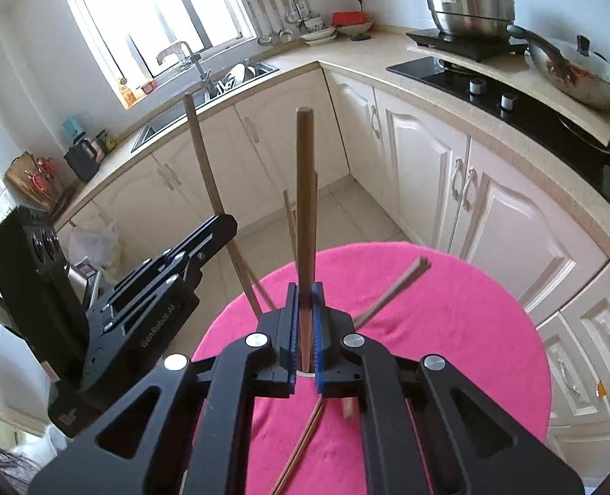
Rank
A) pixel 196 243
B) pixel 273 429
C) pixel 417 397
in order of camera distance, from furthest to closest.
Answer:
pixel 273 429 > pixel 196 243 > pixel 417 397

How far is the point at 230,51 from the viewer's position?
3.764 ft

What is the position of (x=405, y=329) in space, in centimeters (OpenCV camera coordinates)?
(13.5, 11.5, 32.4)

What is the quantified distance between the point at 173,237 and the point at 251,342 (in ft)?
4.585

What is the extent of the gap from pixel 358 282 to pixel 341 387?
32.7 cm

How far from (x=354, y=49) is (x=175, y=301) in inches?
48.06

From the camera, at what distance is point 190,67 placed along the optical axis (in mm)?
1130

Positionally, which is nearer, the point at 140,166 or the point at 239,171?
the point at 140,166

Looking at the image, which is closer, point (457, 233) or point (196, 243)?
point (196, 243)

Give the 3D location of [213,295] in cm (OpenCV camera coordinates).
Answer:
(-48.5, 26.1, 130.9)

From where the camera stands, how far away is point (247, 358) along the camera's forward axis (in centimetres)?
7.3

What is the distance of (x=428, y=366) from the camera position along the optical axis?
0.068 m

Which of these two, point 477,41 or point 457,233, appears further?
point 457,233

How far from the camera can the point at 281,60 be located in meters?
1.079

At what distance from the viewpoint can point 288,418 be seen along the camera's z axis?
0.978ft

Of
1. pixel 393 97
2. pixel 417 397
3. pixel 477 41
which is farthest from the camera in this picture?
pixel 393 97

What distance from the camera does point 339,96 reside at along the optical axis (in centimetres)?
96.9

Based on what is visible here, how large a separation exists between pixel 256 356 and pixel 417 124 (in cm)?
72.1

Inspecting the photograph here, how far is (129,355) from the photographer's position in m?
0.082

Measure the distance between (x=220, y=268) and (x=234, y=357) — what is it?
4.607ft

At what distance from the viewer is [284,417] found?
0.300 meters

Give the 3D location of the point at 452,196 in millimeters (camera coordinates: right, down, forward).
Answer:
(406, -133, 622)

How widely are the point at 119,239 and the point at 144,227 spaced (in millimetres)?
170
